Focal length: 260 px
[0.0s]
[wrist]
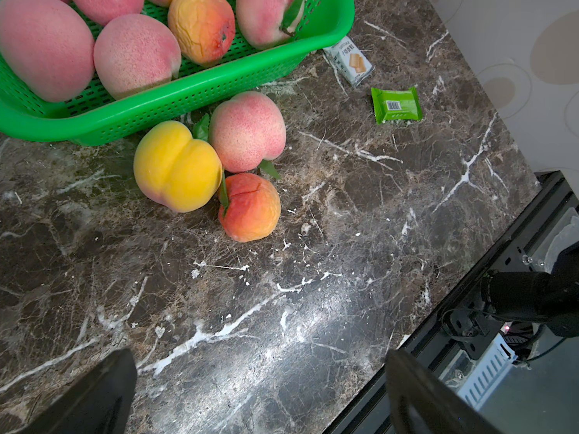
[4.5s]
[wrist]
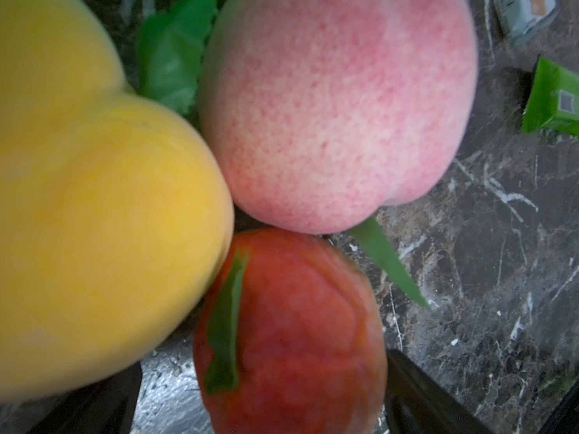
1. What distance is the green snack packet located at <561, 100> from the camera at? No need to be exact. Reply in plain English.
Its depth is about 227 mm.
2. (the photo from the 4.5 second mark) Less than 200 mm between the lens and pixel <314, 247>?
Yep
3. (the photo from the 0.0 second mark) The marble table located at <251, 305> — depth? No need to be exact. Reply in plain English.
296 mm.
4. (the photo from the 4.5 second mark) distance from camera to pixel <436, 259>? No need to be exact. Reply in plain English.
Estimated at 191 mm.
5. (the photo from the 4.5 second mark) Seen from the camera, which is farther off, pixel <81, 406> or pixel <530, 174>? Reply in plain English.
Pixel <530, 174>, I'd say.
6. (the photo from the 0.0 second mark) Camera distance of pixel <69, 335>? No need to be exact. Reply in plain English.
It's about 223 mm away.
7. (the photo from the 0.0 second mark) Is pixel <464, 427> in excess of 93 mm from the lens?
Nope
